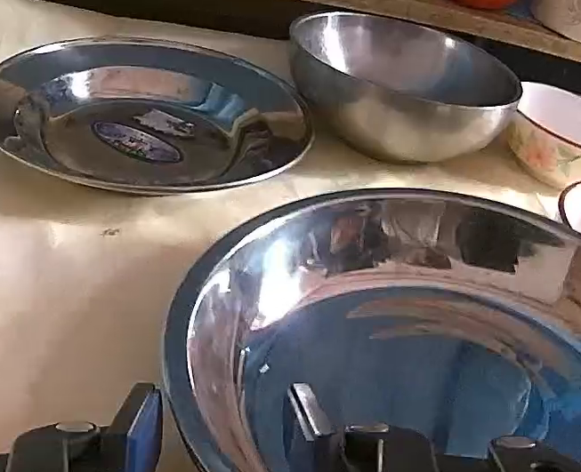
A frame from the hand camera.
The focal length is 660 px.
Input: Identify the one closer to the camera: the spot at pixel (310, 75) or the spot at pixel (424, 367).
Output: spot at pixel (424, 367)
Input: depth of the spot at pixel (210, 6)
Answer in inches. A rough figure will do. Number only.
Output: 16
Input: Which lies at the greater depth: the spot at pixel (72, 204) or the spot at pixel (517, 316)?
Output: spot at pixel (72, 204)
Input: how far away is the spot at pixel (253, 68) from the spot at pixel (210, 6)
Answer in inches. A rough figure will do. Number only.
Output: 3
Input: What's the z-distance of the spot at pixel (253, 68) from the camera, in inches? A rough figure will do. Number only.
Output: 14
